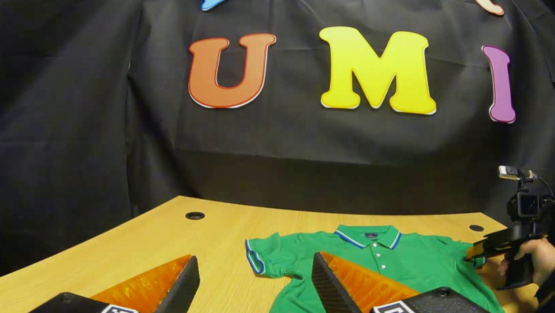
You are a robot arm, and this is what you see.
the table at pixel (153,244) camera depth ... 37.6 cm
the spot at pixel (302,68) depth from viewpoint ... 59.5 cm
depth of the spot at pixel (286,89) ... 60.8 cm
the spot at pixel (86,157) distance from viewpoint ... 49.3 cm
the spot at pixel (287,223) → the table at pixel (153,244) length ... 33.6 cm
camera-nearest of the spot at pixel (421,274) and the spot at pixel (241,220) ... the spot at pixel (421,274)
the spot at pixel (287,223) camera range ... 54.4 cm
